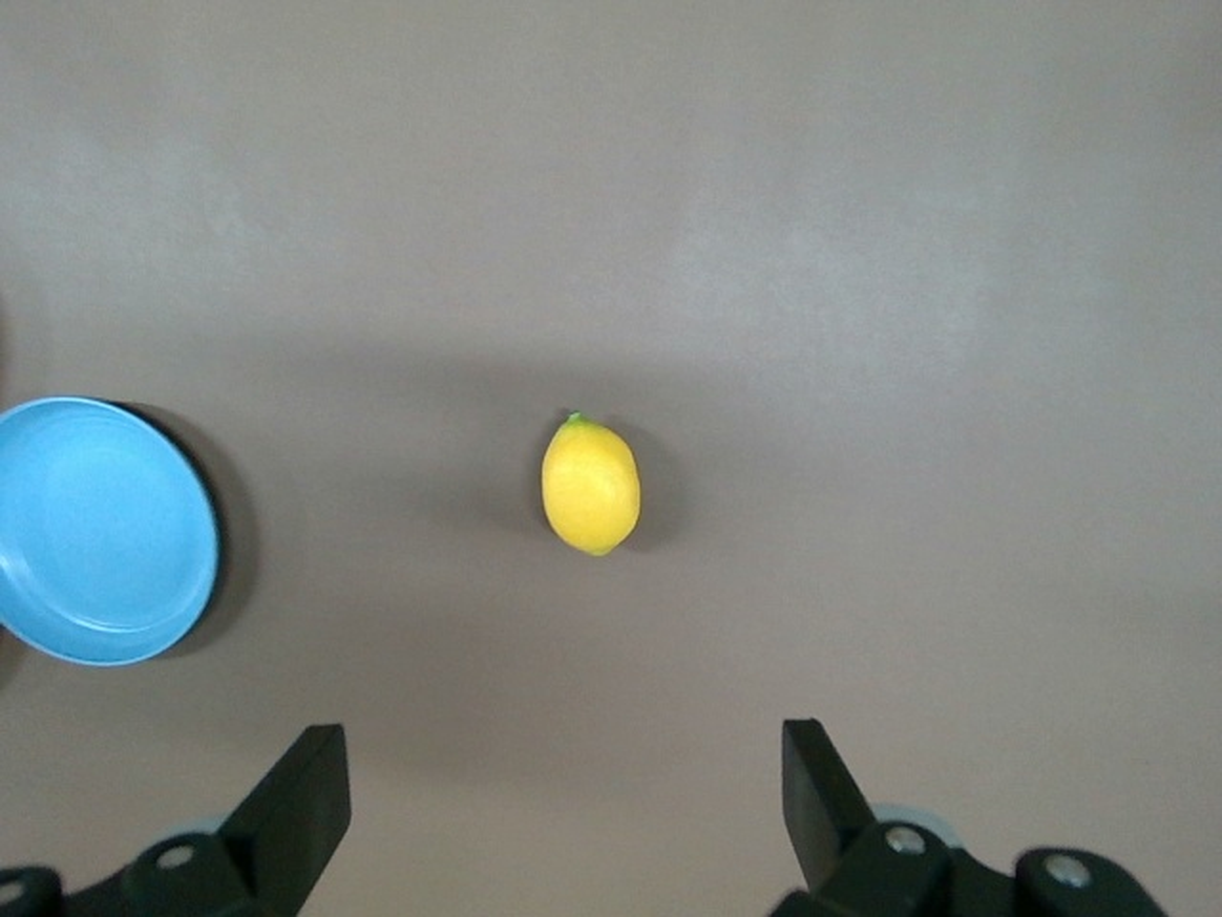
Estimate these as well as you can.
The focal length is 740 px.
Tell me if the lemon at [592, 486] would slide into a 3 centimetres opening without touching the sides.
no
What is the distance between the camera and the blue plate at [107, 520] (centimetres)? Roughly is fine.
54 centimetres
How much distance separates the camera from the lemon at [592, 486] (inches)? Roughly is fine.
17 inches
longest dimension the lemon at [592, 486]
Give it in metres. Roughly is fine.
0.08 metres
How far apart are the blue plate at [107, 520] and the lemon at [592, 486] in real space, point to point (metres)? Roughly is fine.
0.37 metres
